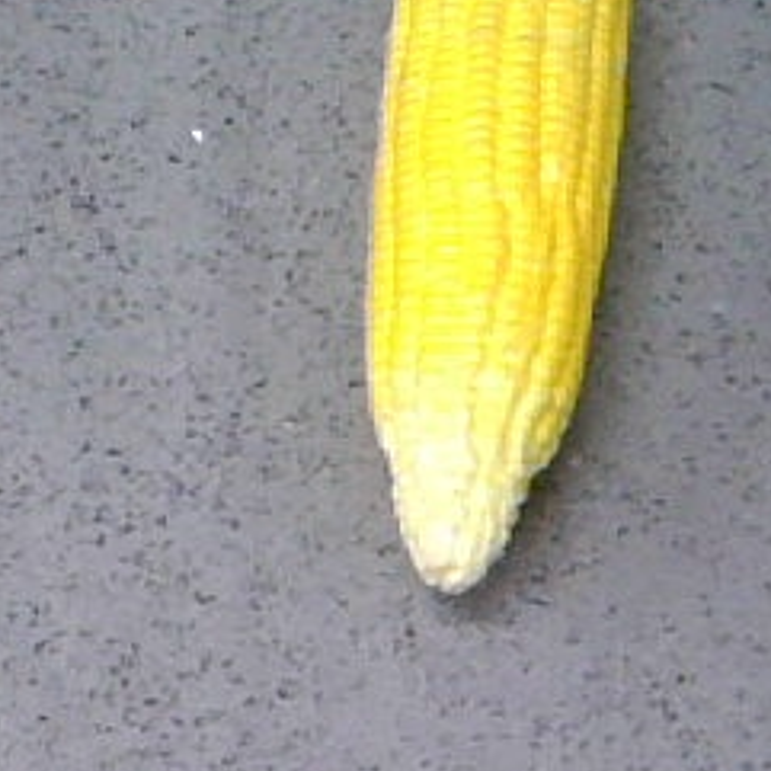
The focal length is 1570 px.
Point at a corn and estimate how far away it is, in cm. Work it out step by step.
Location: (503, 107)
Edges: (376, 205), (608, 232)
Size in pixels = √((608 − 376)² + (232 − 205)²) = 234 px
Actual size ≈ 4.6 cm
Distance from the camera = focal length × actual size / size in pixels = 1570 × 4.6 / 234 = 30.9 cm
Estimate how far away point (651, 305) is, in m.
0.341
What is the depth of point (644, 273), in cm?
34.6
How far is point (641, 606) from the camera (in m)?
0.301
